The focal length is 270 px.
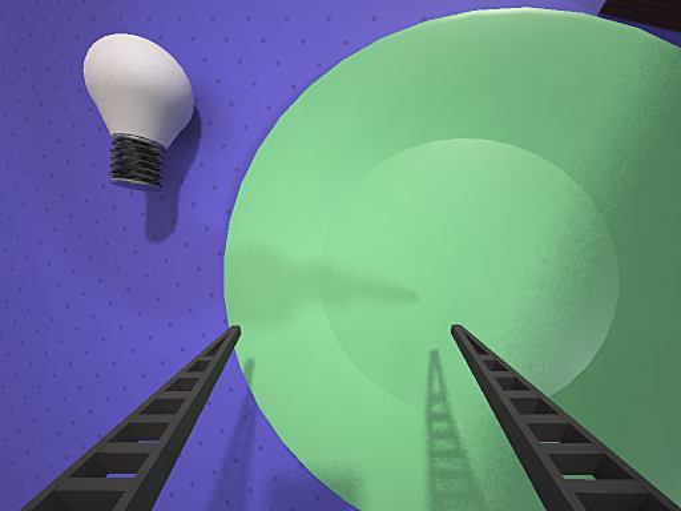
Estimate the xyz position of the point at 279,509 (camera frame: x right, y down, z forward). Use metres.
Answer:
(-0.036, 0.151, 0.159)

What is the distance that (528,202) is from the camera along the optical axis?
0.127m

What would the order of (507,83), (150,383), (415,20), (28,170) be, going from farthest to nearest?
1. (28,170)
2. (150,383)
3. (415,20)
4. (507,83)

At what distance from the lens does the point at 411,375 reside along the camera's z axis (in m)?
0.139

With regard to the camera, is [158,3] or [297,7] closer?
[297,7]

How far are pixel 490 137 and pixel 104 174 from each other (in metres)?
0.258

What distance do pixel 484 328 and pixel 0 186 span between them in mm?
383

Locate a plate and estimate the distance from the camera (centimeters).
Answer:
[480, 230], 13.2 centimeters

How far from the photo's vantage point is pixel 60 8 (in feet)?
0.698

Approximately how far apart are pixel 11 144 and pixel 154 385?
23.9cm

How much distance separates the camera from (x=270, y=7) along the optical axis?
16.7 cm

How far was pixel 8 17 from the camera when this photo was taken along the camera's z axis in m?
0.228

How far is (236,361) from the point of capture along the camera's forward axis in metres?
0.168

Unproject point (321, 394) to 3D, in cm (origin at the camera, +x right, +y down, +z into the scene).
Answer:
(-1.0, 7.4, 14.3)

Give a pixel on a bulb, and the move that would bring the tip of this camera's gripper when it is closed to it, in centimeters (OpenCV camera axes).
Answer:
(137, 105), offset (-10.9, -11.1, 2.5)

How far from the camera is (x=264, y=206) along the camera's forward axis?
0.149 meters

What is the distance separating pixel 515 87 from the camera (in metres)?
0.123

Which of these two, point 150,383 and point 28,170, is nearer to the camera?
point 150,383

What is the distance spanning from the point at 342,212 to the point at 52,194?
0.781 feet
